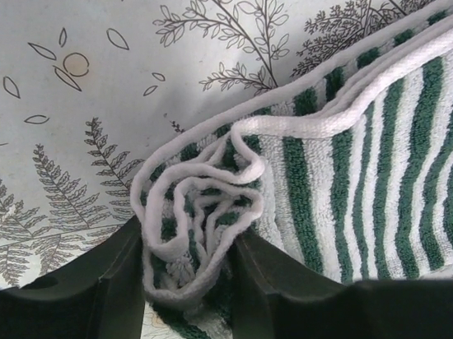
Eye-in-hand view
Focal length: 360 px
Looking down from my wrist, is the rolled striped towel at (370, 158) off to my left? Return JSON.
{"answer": false}
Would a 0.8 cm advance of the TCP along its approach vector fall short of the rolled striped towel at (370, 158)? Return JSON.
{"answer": true}
